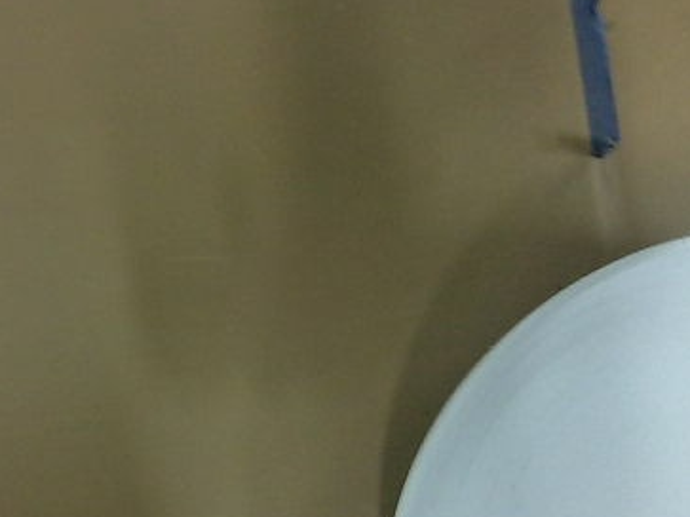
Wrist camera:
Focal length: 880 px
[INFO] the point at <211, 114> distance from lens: 24 cm.
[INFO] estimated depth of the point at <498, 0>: 26 cm.
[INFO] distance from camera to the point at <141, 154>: 24 cm.
